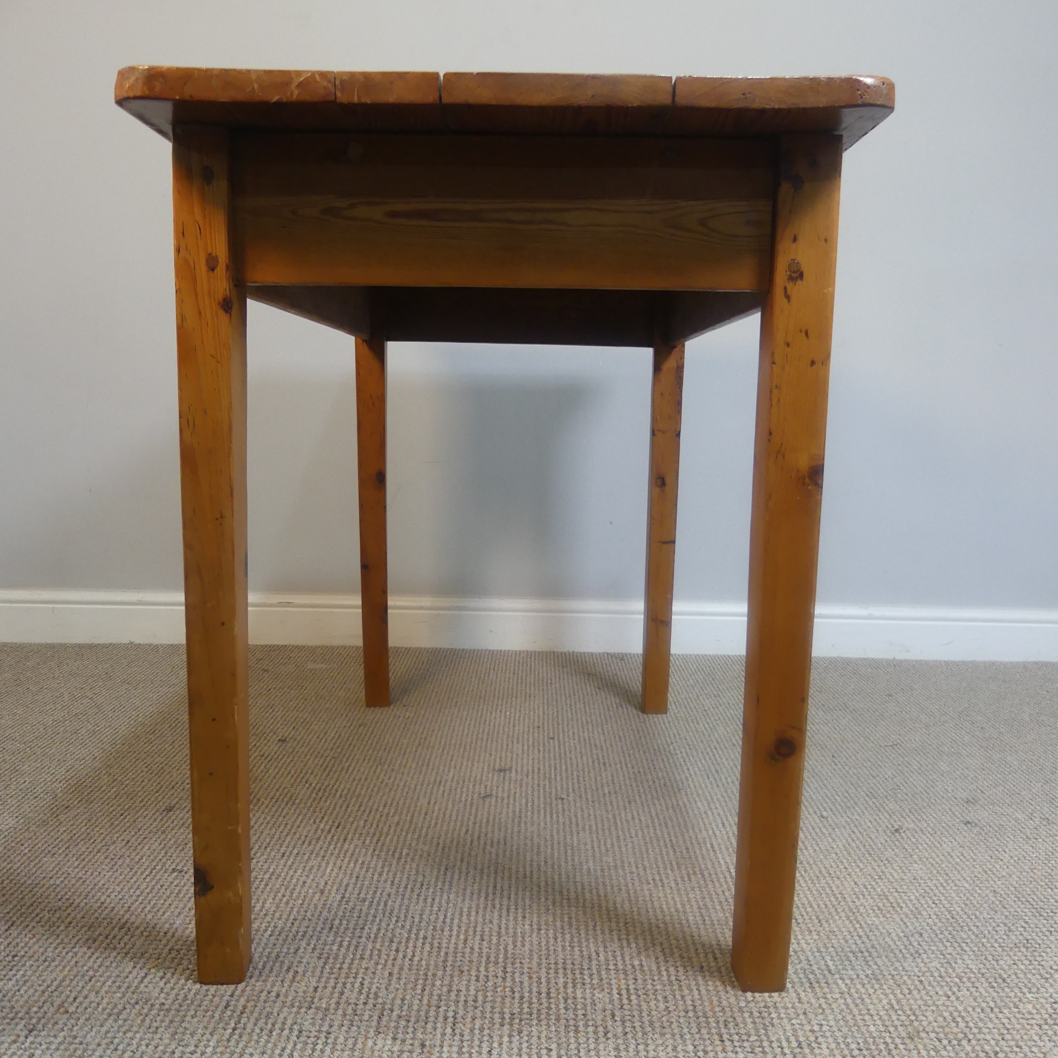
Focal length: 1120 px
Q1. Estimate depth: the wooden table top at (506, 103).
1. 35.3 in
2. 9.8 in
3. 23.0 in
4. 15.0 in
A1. 1

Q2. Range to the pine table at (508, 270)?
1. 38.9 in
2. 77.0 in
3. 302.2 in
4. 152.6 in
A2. 1

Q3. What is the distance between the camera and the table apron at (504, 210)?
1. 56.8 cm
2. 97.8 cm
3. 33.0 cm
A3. 2

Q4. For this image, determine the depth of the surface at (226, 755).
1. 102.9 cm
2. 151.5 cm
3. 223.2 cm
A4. 1

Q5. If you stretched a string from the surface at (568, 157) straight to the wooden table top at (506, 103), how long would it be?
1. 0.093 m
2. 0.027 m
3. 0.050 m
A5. 1

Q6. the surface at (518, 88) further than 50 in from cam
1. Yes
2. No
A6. 2

